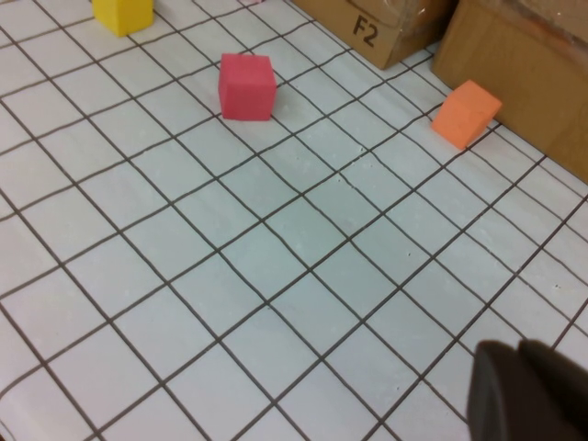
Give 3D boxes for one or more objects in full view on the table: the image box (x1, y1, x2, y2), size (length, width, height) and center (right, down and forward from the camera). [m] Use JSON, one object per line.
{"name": "red cube", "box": [219, 54, 277, 120], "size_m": [0.039, 0.031, 0.037], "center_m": [-0.037, -0.097, 0.422]}

